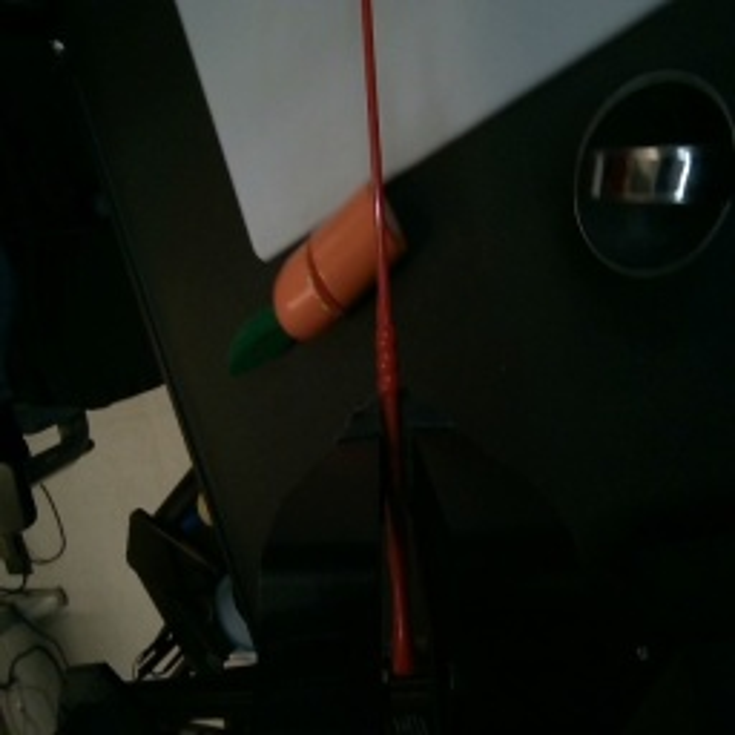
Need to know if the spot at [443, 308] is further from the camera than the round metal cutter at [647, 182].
yes
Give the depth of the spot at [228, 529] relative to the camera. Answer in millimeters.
332 millimeters
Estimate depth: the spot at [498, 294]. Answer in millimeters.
228 millimeters
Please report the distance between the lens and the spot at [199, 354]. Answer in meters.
0.312 meters
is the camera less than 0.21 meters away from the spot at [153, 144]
no
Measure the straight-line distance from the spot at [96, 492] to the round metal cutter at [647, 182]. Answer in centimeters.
176.7 centimeters
